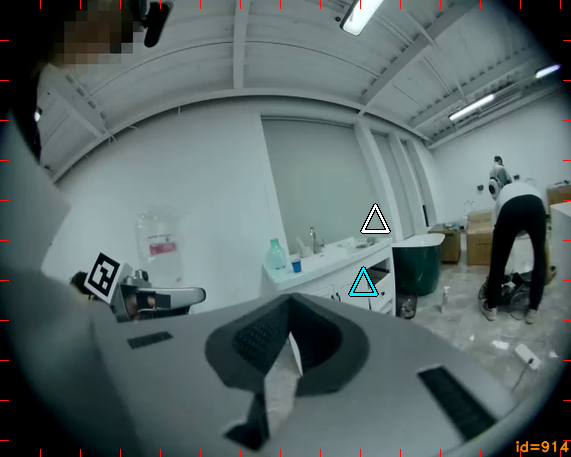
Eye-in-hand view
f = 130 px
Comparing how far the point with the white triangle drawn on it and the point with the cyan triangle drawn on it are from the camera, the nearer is the point with the cyan triangle drawn on it.
